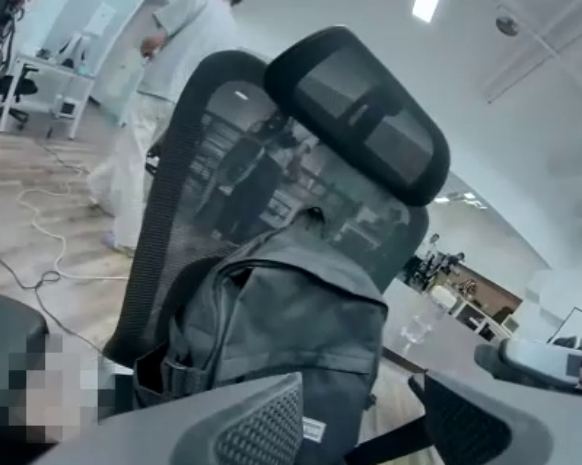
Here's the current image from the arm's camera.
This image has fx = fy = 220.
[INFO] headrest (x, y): (362, 112)
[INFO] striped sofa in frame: No.
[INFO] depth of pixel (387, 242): 17.0 inches.
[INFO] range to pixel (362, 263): 16.9 inches.
